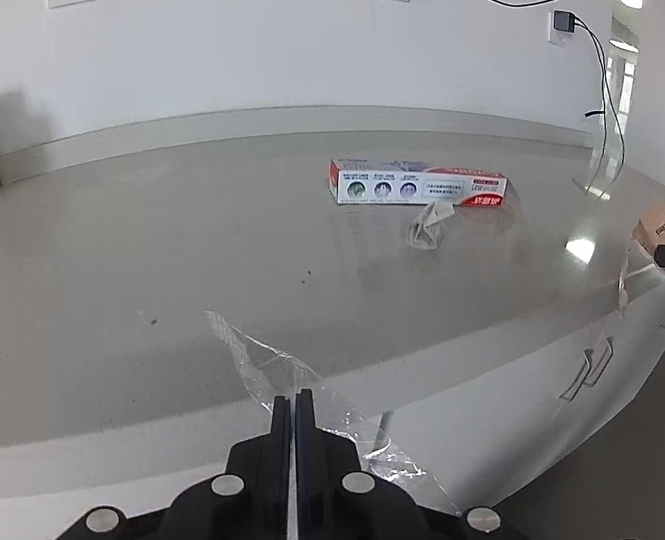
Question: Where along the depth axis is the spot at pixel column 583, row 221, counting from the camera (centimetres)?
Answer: Depth: 49.5 centimetres.

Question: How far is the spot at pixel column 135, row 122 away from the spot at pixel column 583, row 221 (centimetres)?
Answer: My estimate is 74.1 centimetres.

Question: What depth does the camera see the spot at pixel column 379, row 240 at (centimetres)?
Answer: Maybe 37.1 centimetres.

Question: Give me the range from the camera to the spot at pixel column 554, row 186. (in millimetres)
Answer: The spot at pixel column 554, row 186 sits about 627 millimetres away.

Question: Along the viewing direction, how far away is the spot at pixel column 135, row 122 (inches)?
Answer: Close to 24.5 inches.

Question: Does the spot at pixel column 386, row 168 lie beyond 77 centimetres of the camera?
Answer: No

